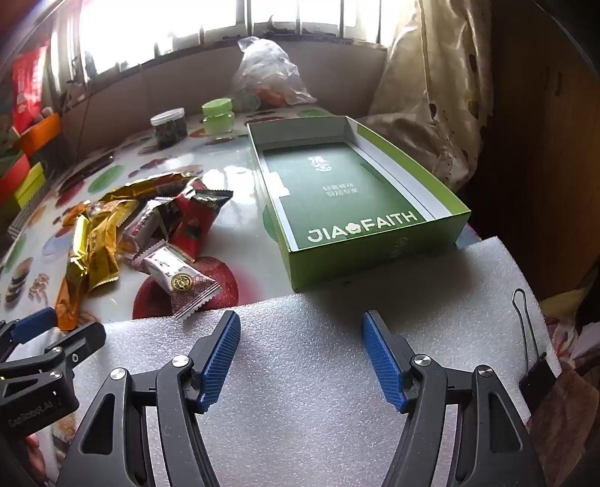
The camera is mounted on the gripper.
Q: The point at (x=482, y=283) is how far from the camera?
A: Close to 13.2 centimeters.
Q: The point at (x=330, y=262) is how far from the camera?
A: Close to 13.8 centimeters.
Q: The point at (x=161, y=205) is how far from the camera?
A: Close to 17.6 centimeters.
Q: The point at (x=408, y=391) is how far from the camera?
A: Close to 6.2 centimeters.
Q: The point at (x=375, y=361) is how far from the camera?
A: Close to 8.9 centimeters.
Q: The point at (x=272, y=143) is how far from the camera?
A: Close to 29.6 centimeters.
